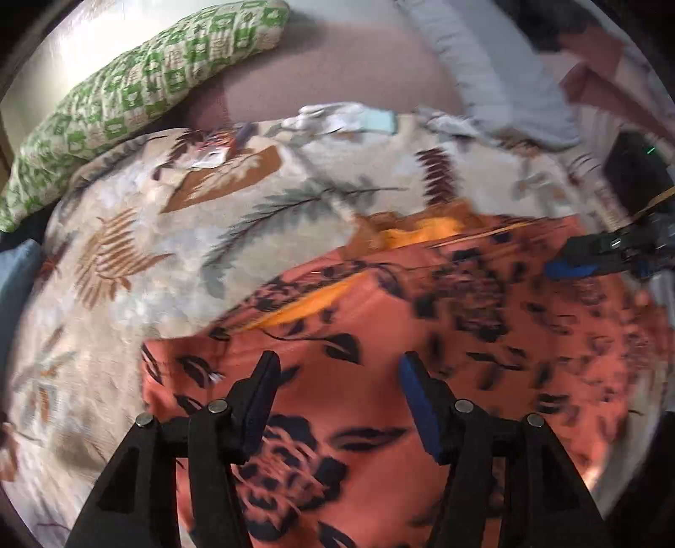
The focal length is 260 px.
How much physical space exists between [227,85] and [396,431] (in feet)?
1.71

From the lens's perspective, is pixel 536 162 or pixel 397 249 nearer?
pixel 397 249

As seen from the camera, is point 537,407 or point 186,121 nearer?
point 537,407

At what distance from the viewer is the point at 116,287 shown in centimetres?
19.0

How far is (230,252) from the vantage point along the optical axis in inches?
8.60

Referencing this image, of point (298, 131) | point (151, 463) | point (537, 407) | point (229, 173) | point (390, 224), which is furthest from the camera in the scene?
point (298, 131)

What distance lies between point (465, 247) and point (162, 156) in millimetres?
437

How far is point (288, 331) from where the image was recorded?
6.07 inches

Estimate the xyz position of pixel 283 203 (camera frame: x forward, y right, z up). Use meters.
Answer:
(0.253, -0.055, 0.089)

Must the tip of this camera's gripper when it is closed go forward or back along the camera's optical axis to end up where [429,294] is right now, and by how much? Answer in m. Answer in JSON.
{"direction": "forward", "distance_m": 0.034}

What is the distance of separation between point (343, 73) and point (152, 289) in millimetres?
444

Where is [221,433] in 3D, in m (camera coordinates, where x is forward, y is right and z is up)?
(0.065, -0.035, -0.044)

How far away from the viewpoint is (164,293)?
0.19 meters

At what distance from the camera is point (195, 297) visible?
192 mm

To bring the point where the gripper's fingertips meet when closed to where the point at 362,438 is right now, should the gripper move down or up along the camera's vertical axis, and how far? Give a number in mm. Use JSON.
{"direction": "down", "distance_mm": 41}

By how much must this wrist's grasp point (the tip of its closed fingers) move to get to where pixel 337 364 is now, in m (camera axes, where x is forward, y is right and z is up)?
(0.008, 0.001, -0.006)

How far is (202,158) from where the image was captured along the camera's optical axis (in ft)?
0.99

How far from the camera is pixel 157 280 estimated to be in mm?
198

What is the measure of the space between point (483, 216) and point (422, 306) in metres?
0.16

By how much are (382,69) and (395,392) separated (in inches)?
19.81

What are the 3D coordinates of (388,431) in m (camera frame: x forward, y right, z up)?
(0.119, 0.027, -0.074)

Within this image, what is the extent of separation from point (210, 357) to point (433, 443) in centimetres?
12.9

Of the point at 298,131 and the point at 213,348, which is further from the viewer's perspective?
the point at 298,131

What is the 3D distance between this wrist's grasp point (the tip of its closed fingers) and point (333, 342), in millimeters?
17

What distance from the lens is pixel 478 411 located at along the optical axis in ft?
0.23

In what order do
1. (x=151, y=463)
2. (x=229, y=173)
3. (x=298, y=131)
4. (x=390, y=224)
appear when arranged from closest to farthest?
(x=151, y=463) < (x=390, y=224) < (x=229, y=173) < (x=298, y=131)

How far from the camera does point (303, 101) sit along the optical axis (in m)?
0.35
